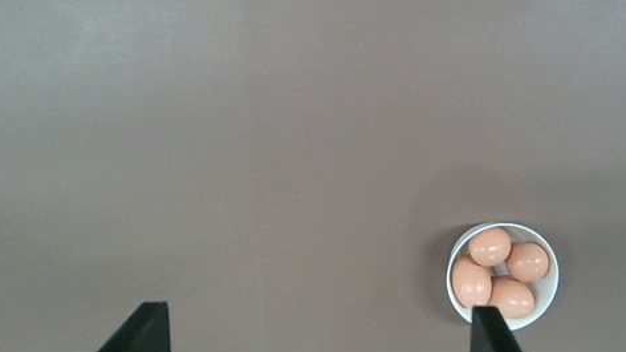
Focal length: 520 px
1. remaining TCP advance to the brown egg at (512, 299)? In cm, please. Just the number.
33.9
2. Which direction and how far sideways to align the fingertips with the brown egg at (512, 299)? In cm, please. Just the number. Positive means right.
17.1
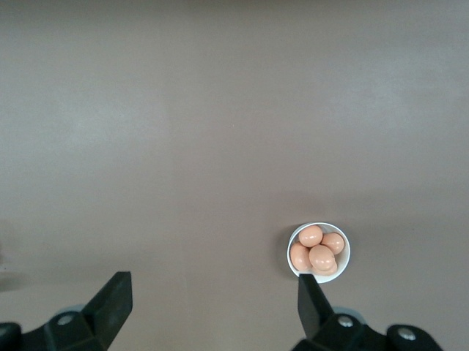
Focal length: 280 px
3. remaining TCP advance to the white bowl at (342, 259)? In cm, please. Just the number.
35.9
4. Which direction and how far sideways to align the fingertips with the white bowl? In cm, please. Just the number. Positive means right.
21.7
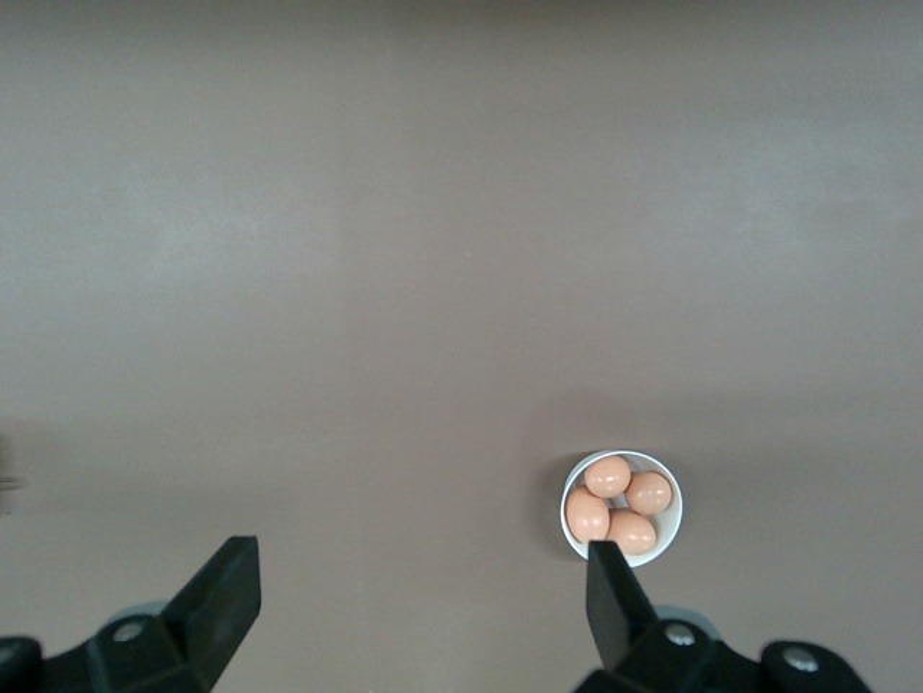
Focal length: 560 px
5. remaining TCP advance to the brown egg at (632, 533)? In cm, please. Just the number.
33.9
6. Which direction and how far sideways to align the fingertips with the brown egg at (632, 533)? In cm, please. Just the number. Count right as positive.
17.1
